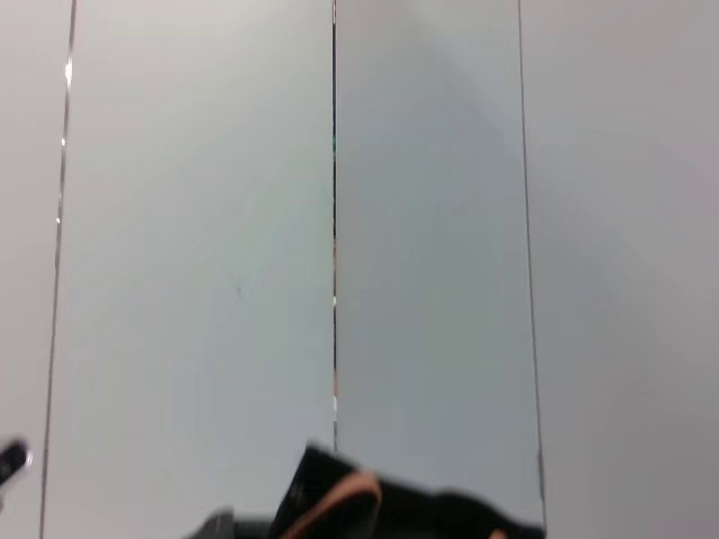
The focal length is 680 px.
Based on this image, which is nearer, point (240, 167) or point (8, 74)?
point (8, 74)

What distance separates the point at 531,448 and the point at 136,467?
19.75 inches

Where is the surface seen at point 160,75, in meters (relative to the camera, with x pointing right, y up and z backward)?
(-0.283, 0.268, -0.939)

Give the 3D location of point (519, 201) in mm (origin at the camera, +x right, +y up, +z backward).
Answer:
(203, 93, -907)

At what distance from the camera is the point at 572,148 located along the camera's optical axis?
904 millimetres

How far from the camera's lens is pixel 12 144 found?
83.7 centimetres

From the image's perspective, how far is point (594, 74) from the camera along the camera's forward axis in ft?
2.97

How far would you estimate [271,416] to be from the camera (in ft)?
3.20

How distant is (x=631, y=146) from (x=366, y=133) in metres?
0.37

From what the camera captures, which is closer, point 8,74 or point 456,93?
point 8,74

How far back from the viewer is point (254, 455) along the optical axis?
95.8 cm

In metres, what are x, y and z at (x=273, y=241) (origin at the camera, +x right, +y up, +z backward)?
(-0.138, 0.044, -1.002)

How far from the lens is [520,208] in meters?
0.91

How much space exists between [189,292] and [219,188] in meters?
0.15

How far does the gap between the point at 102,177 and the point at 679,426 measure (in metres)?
0.78

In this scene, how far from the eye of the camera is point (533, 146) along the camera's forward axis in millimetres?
924

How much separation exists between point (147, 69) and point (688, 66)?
27.74 inches

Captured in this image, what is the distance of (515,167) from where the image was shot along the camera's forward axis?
0.91 metres

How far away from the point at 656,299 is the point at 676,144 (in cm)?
19.6

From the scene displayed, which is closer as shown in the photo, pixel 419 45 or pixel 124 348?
pixel 124 348

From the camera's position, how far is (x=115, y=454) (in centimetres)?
86.4
